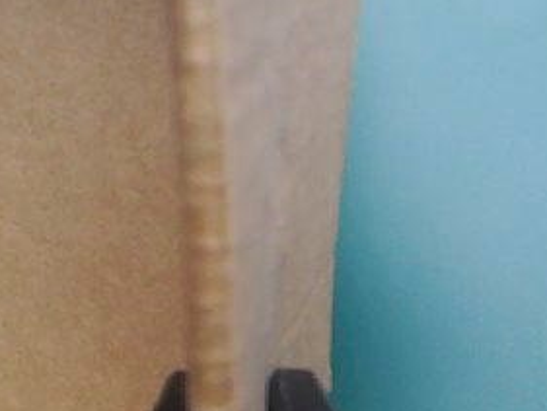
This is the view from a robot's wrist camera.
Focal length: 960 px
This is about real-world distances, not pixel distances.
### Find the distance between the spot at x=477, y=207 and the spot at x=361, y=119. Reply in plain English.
Estimated: 4.0 cm.

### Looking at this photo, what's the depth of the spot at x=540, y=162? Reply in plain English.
The camera is 26.9 cm from the spot at x=540, y=162.

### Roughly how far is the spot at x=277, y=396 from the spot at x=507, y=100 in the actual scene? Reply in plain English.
17.9 cm

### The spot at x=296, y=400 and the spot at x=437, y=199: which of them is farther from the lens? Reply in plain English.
The farther one is the spot at x=437, y=199.

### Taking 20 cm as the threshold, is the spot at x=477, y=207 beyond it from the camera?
Yes

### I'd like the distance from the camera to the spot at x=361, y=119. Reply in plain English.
27.1 cm.

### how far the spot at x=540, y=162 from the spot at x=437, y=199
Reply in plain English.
Around 3.0 cm, point to point.

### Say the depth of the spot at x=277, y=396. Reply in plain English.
Roughly 11.0 cm.

